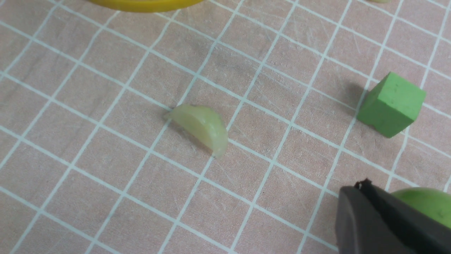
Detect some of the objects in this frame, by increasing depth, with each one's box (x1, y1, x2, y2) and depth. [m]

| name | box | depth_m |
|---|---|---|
| green round object | [391, 187, 451, 229] | 0.209 |
| green cube | [357, 72, 426, 138] | 0.263 |

